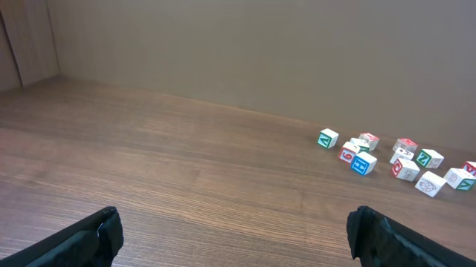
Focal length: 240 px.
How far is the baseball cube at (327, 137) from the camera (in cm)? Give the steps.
Actual size: about 3.6 cm
Opposite edges: (320, 134), (336, 142)
Apparent size = sqrt((336 - 320)^2 + (142 - 134)^2) = 18 px
Depth = focal length * actual size / apparent size = 240 * 3.6 / 18 = 48.0 cm
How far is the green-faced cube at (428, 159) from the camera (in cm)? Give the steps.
Actual size: about 3.9 cm
Opposite edges: (424, 166), (434, 151)
Apparent size = sqrt((434 - 424)^2 + (166 - 151)^2) = 18 px
Depth = focal length * actual size / apparent size = 240 * 3.9 / 18 = 52.0 cm
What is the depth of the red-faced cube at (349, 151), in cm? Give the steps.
Actual size: about 3.8 cm
Opposite edges: (344, 161), (353, 144)
Apparent size = sqrt((353 - 344)^2 + (161 - 144)^2) = 19 px
Depth = focal length * actual size / apparent size = 240 * 3.8 / 19 = 48.0 cm
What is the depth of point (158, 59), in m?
0.60
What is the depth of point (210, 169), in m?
0.40
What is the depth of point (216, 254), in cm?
26.9
